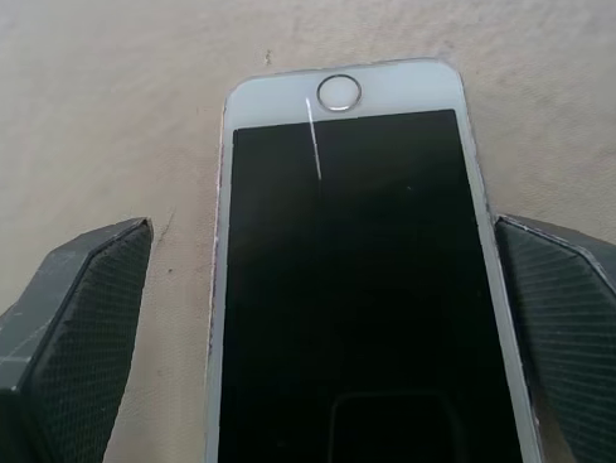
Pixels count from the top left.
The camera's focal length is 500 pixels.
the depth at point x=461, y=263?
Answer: about 9.4cm
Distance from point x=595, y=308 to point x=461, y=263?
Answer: about 2.6cm
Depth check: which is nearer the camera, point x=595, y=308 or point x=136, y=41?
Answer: point x=595, y=308
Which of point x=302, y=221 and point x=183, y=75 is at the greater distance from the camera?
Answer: point x=183, y=75
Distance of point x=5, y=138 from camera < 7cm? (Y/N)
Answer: N
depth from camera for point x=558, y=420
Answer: about 8.4cm
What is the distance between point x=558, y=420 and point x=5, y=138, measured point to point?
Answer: about 15.1cm
